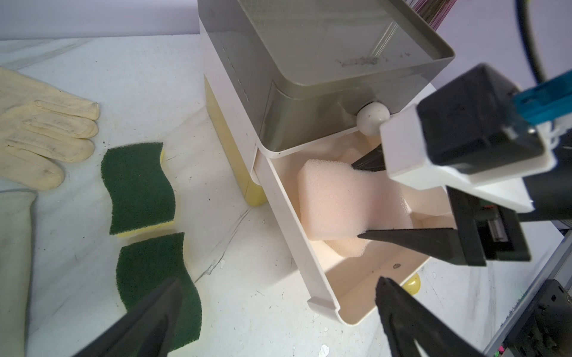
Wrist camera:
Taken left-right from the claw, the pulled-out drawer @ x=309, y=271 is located 26 millimeters right.
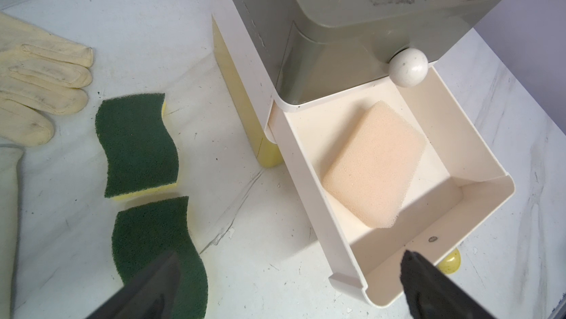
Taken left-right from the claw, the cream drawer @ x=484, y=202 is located 199 millimeters right.
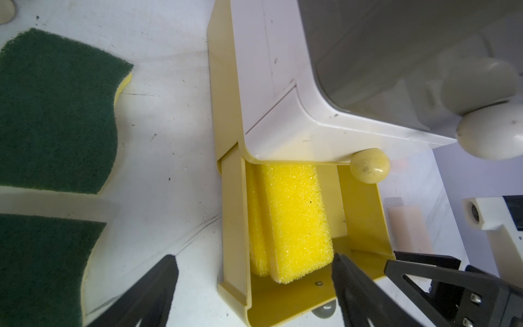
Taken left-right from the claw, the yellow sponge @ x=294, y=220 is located 36 millimeters right.
